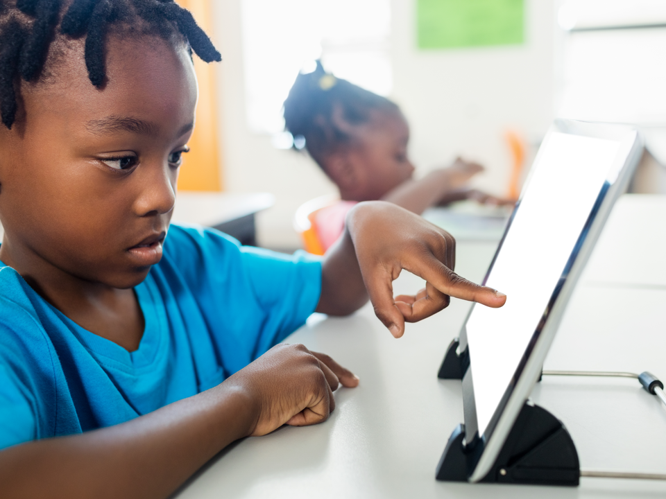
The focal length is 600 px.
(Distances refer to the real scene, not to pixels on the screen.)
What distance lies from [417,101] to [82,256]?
10.7 feet

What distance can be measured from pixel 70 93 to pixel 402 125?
1.57 m

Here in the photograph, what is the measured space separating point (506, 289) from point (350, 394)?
199mm

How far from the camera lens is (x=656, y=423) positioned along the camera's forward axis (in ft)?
1.86

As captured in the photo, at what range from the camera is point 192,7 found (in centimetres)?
378

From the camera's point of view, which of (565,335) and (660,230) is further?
(660,230)

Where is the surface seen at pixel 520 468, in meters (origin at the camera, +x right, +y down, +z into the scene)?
(0.14, 0.16, 0.45)

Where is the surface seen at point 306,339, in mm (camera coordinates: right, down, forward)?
(-36, 126, 829)

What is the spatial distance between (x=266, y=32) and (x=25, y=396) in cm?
382

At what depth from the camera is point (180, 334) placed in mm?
832

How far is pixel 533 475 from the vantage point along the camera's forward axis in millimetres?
449

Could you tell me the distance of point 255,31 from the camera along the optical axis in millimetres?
3964

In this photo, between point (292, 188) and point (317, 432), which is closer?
point (317, 432)

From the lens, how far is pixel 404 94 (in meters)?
3.68

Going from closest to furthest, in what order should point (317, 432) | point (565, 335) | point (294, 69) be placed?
point (317, 432) < point (565, 335) < point (294, 69)

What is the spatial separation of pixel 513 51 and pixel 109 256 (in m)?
3.34

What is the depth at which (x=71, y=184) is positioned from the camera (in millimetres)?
590

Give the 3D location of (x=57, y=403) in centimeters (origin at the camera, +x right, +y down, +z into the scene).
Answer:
(-26, 14, 56)

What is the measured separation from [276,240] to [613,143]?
366cm

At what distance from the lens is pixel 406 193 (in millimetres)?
1728

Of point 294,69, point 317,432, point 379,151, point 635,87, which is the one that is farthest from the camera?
point 294,69

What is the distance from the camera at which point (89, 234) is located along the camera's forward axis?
0.62 metres

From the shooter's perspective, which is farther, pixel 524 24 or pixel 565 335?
pixel 524 24
